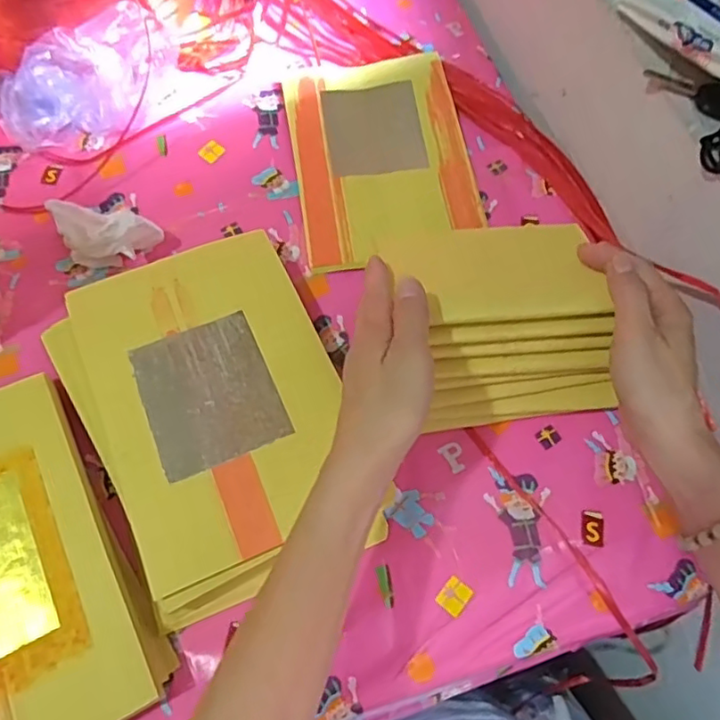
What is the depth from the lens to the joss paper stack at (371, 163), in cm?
54.9
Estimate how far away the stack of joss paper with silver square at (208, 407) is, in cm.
42.8
